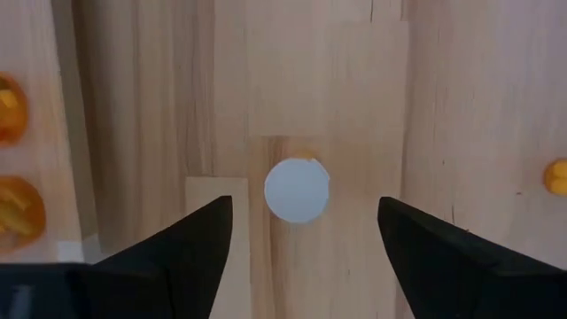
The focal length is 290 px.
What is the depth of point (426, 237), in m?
0.08
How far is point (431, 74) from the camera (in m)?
0.17
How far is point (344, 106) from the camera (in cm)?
17.2
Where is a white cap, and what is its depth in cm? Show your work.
Location: (297, 188)
Edge pixels: (264, 190), (329, 190)
Span in the image = 329 - 264 = 65 px
Real span ~ 2.7 cm
Distance = focal length * real span / span in the image = 290 * 2.7 / 65 = 12.0 cm
